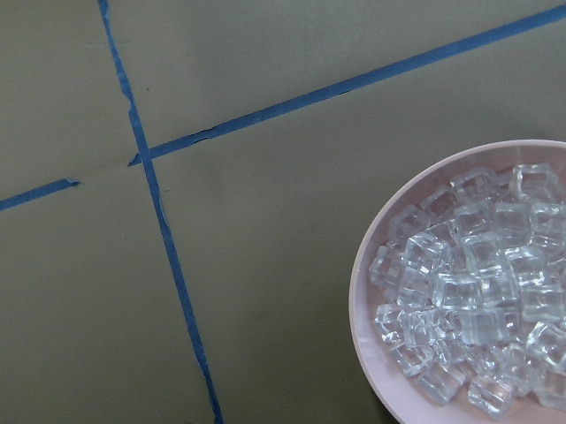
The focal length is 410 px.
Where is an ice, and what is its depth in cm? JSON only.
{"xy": [440, 382], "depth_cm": 29.7}
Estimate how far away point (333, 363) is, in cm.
36.0
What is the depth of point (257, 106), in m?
0.365
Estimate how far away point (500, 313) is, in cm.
28.2
